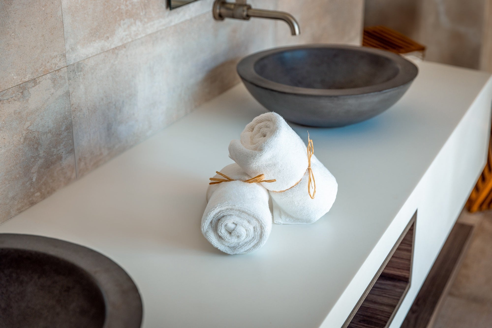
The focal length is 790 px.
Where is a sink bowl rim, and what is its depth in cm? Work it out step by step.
Location: (377, 88)
Edges: (237, 70), (417, 73)
Apparent size = √((417 − 237)² + (73 − 70)²) = 180 px
Physical size ≈ 39.3 cm
Depth = focal length × physical size ÷ apparent size = 790 × 39.3 ÷ 180 = 172.5 cm
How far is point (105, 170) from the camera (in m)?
1.603
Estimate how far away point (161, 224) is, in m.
1.441
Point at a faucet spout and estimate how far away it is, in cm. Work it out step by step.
Location: (278, 16)
Edges: (249, 8), (298, 25)
Apparent size = √((298 − 249)² + (25 − 8)²) = 52 px
Physical size ≈ 11.9 cm
Depth = focal length × physical size ÷ apparent size = 790 × 11.9 ÷ 52 = 180.8 cm
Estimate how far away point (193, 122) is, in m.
1.812
